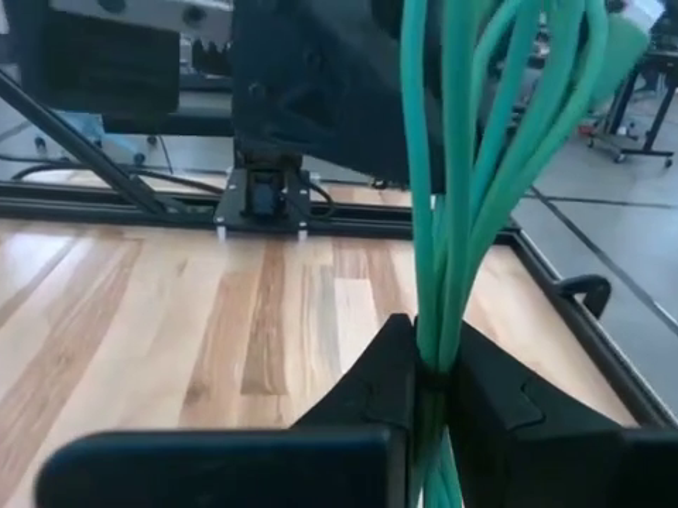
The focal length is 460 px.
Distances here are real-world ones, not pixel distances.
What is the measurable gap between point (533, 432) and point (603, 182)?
12.764 ft

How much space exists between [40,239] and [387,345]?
1.928ft

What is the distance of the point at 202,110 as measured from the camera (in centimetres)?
88.2

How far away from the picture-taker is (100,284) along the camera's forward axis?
1.623ft

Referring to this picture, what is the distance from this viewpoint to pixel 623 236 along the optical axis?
2611mm

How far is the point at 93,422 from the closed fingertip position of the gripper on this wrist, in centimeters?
33.2

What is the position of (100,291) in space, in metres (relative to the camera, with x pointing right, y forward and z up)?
(-0.237, 0.483, -0.038)

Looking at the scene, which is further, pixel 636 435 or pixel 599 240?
pixel 599 240

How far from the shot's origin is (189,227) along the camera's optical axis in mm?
606

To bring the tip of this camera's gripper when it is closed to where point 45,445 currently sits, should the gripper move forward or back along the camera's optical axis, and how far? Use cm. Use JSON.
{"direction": "forward", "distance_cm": 22.7}

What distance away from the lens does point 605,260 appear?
7.749 feet

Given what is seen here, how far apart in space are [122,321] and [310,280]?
0.19 metres

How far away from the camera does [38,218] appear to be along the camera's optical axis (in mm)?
593

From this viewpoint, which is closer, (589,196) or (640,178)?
(589,196)

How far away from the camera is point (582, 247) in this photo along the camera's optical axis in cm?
245.6

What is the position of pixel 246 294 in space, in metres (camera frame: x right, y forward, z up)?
(-0.097, 0.499, -0.043)

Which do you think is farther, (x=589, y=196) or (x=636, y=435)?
(x=589, y=196)

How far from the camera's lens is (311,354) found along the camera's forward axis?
42.9cm

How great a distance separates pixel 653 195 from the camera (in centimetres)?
321.9

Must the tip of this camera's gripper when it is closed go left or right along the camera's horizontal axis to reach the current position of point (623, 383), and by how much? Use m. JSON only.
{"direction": "right", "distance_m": 0.246}

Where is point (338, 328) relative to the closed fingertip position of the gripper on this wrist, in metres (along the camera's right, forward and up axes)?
(-0.021, 0.355, -0.055)

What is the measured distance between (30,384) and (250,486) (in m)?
0.42

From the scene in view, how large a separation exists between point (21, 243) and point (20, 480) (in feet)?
1.05

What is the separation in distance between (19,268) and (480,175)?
0.56 meters

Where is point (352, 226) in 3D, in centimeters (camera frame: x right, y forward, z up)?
(2.0, 62.4, 3.7)

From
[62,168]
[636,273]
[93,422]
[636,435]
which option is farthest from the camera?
[636,273]

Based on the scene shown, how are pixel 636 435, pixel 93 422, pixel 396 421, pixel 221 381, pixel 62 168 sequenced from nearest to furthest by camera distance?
1. pixel 636 435
2. pixel 396 421
3. pixel 93 422
4. pixel 221 381
5. pixel 62 168
